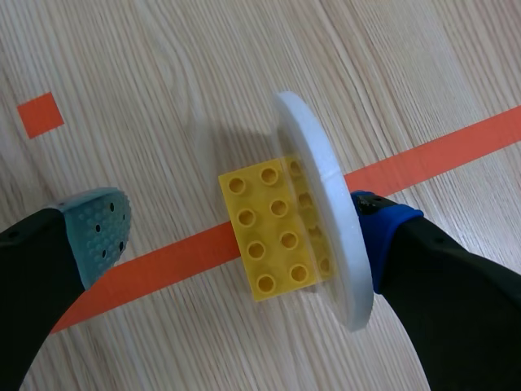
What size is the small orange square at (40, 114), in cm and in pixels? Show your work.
Real size ≈ 2.0 cm
Edge pixels: (23, 123), (57, 107)
Apparent size = √((57 − 23)² + (123 − 107)²) = 38 px
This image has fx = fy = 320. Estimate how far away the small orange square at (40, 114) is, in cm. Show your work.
Distance from the camera = focal length × real size / apparent size = 320 × 2.0 / 38 = 16.8 cm
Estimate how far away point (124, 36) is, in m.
0.184
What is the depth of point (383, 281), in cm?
10.2
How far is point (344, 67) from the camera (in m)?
0.190
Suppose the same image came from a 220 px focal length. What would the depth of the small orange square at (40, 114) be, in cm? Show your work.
Distance from the camera = focal length × real size / apparent size = 220 × 2.0 / 38 = 11.6 cm
